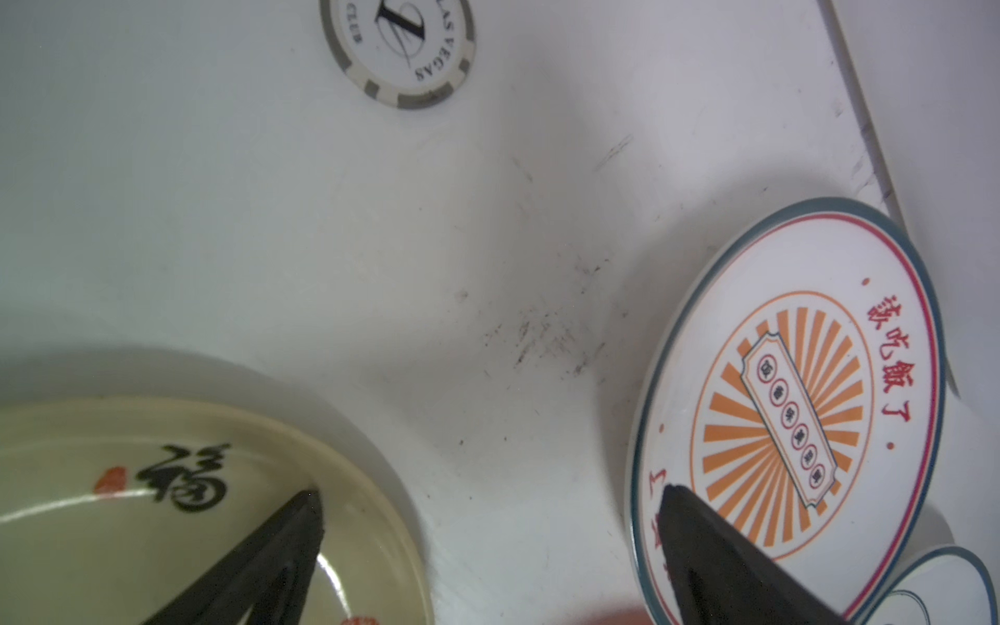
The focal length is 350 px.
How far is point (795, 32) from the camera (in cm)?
14.0
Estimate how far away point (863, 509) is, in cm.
17.0
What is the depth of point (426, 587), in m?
0.111
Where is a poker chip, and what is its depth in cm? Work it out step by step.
Position in the image: (397, 48)
Edges: (335, 54), (474, 54)
Apparent span = 474 − 335 = 139 px
Actual span ≈ 3.8 cm
Distance from the camera = focal length × actual span / apparent span = 350 × 3.8 / 139 = 9.6 cm
